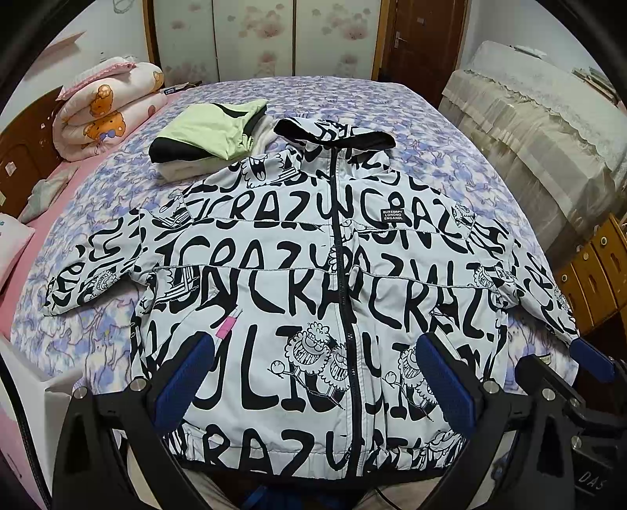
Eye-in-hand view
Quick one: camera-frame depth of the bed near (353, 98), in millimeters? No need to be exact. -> 898
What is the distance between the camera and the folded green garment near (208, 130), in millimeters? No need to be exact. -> 491
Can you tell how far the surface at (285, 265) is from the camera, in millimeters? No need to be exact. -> 368
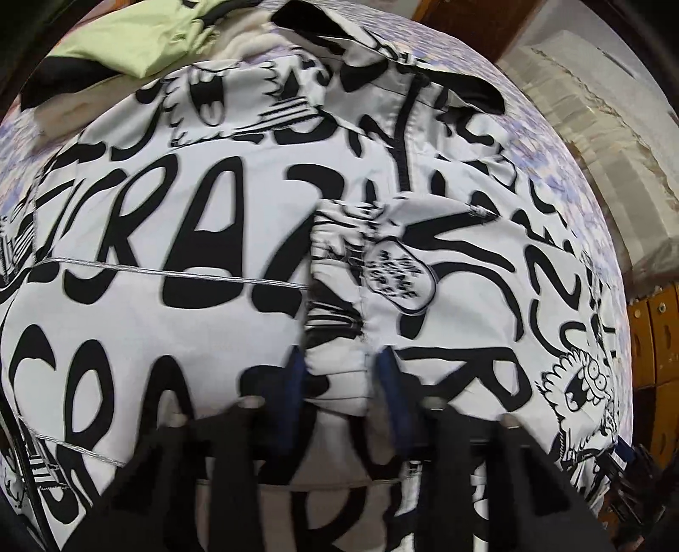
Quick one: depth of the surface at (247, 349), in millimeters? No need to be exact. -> 106
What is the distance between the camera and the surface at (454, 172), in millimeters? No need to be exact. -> 172
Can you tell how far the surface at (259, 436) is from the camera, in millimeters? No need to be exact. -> 70
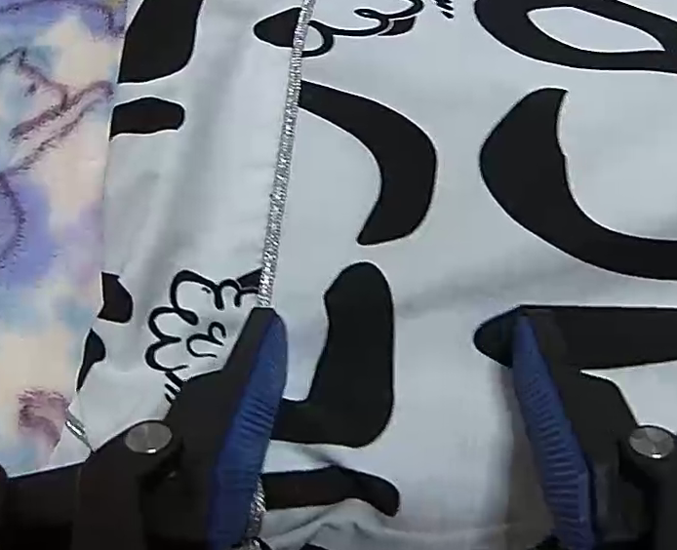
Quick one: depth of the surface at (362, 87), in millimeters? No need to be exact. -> 143
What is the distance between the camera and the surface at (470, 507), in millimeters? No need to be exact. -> 106
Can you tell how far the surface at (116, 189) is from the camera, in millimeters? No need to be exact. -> 124
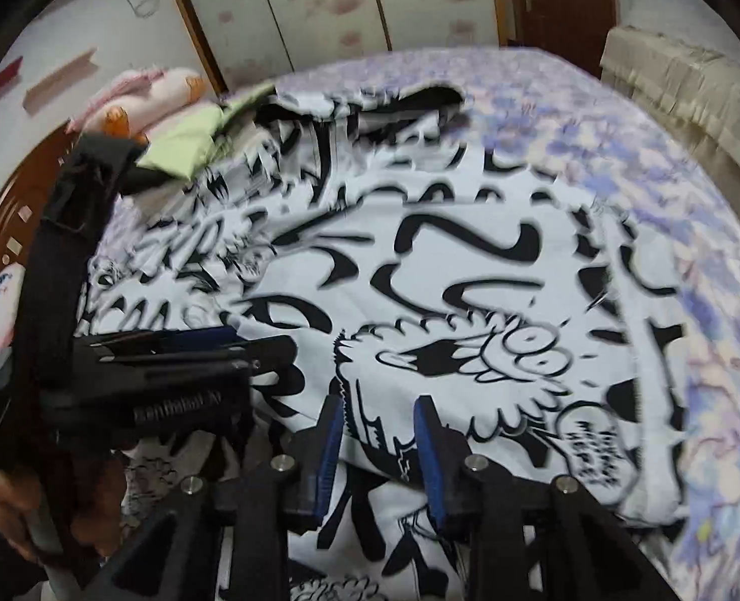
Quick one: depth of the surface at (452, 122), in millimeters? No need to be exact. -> 369
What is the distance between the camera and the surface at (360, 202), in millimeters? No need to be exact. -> 281
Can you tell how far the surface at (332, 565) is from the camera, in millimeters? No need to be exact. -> 115
